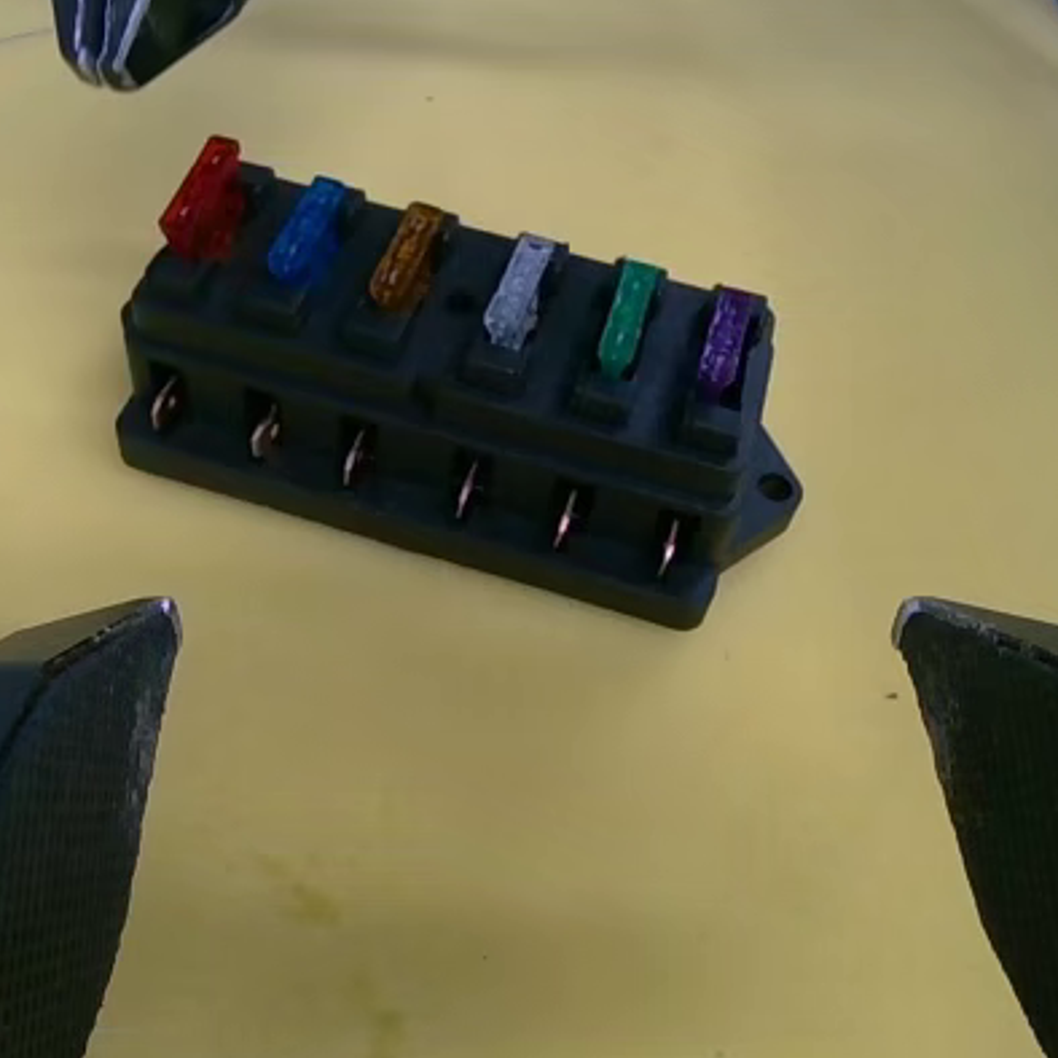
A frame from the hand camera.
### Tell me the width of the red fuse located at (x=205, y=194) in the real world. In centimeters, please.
1.0

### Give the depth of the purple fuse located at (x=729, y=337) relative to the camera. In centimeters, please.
14.9

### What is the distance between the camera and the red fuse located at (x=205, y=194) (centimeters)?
16.0

